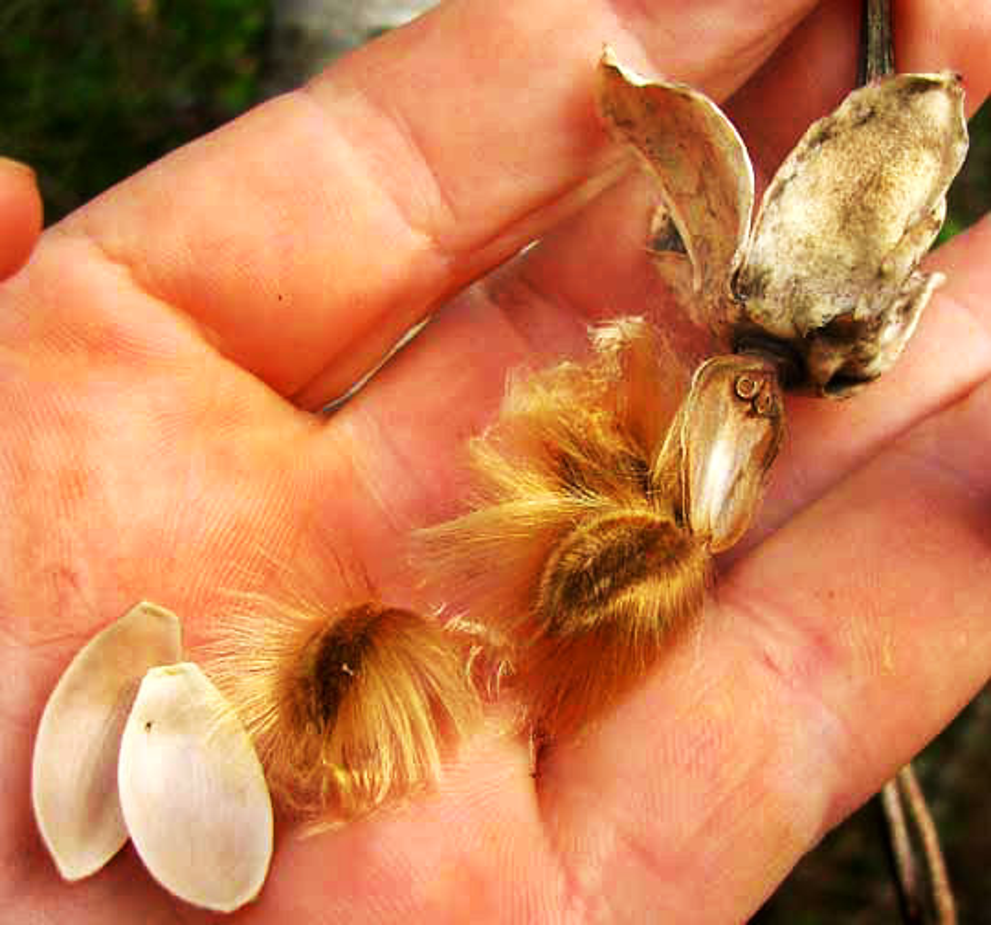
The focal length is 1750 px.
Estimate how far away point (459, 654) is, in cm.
15.6
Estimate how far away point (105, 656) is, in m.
0.15
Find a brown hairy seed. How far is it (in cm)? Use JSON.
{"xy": [577, 527], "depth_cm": 15.4}
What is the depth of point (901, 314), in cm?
15.7
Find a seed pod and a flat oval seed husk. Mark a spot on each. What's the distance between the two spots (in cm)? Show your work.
Seed pod: pixel (804, 217), depth ≈ 15.6 cm
Flat oval seed husk: pixel (94, 738), depth ≈ 15.1 cm
Gap in the image plane ≈ 7.7 cm
Depth gap = 15.6 − 15.1 = 0.5 cm
Distance = √(gap in the image plane² + depth gap²) = √(7.7² + 0.5²) = 7.7 cm
